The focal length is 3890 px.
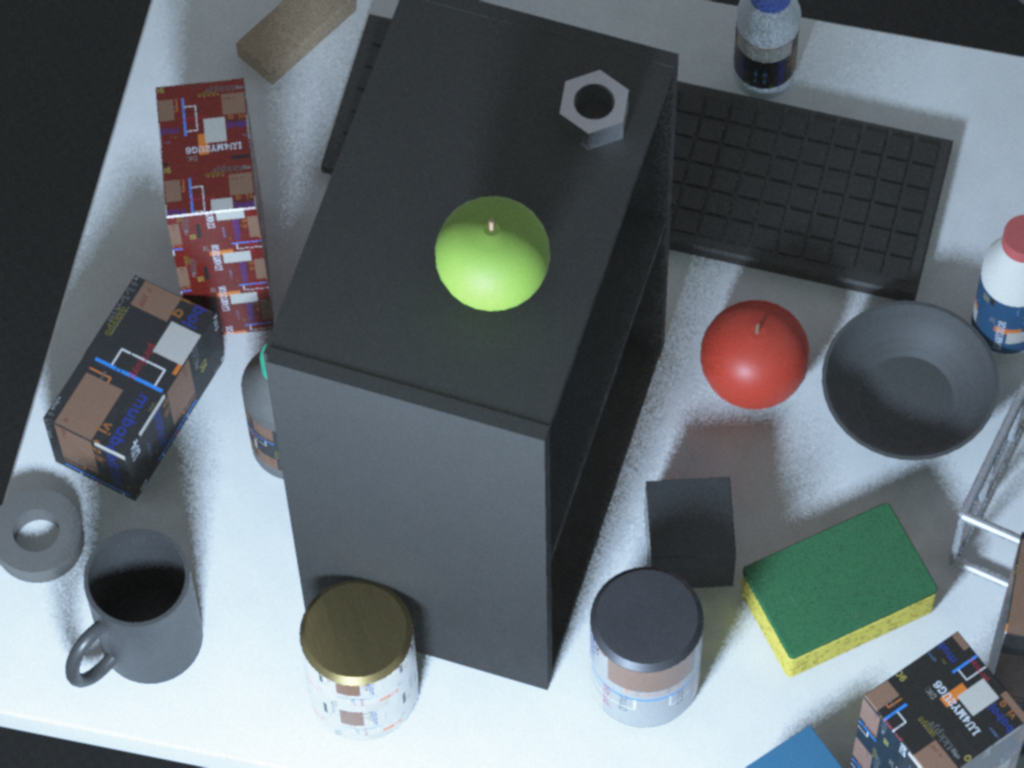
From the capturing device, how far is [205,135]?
102.27 inches

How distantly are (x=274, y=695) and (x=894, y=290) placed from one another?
52.1 centimetres

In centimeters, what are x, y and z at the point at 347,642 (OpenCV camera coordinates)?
(-10.6, 16.7, 251.7)

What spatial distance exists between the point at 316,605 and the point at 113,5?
1.46 meters

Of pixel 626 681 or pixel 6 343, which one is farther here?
pixel 6 343

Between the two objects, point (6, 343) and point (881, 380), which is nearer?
point (881, 380)

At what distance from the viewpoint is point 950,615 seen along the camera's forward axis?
8.655 feet

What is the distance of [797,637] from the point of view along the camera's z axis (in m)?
2.59

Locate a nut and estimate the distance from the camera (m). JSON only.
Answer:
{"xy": [594, 91], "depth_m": 2.343}

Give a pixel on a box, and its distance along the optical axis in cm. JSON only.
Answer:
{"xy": [134, 387], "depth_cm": 263.9}

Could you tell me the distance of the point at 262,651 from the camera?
2633mm

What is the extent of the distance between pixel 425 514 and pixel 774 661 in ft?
1.09

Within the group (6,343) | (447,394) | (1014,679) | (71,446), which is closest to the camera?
(447,394)

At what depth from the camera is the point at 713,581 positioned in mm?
2639

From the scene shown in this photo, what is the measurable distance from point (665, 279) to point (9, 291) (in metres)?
1.25

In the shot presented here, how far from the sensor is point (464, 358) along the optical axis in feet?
7.48

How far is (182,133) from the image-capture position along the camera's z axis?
8.526 feet

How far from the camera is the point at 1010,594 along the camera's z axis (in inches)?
96.09

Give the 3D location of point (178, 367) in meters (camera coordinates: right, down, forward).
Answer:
(-0.227, -0.011, 2.645)
